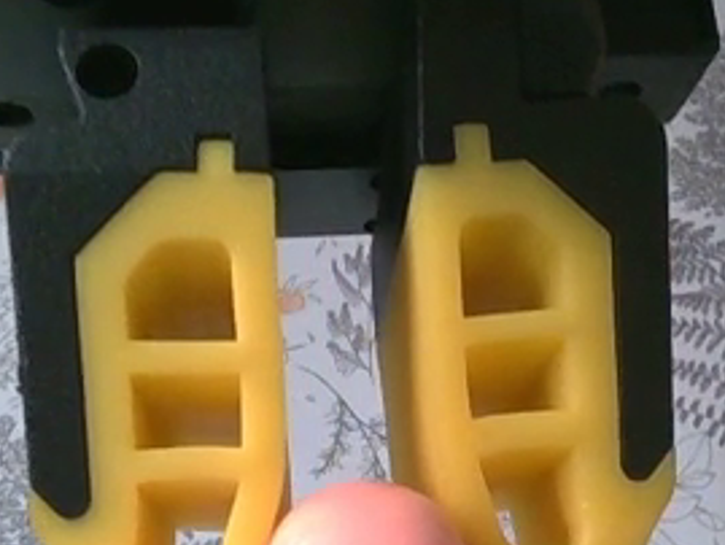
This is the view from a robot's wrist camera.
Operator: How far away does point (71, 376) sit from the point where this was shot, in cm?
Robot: 10.2
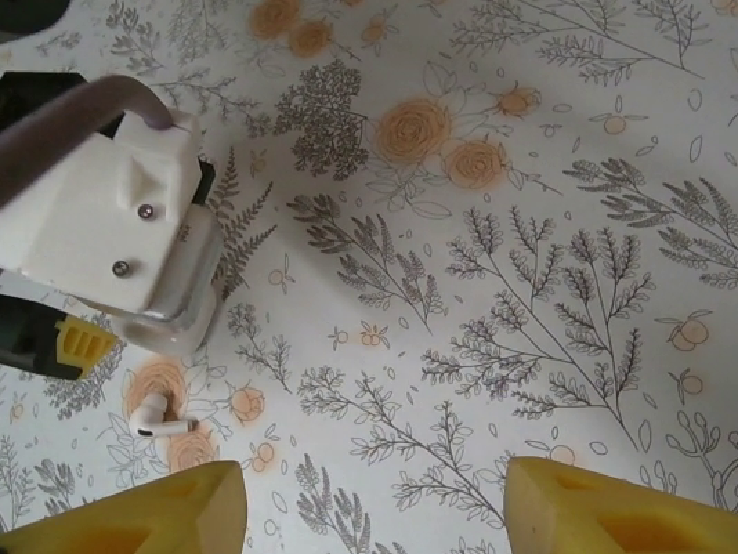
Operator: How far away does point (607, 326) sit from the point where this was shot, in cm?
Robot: 21.7
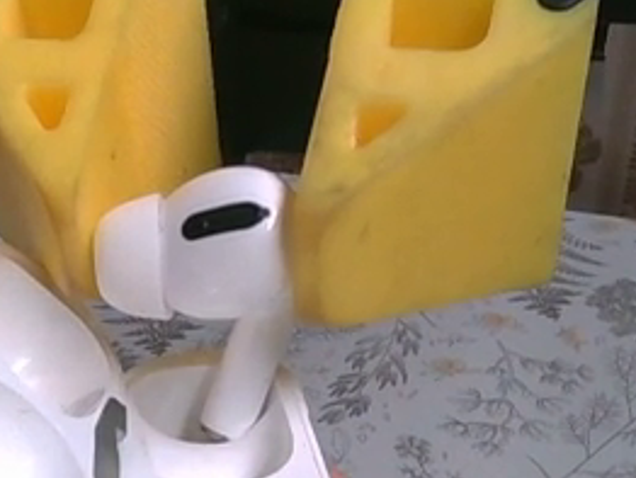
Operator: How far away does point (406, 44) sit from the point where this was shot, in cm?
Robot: 10.4
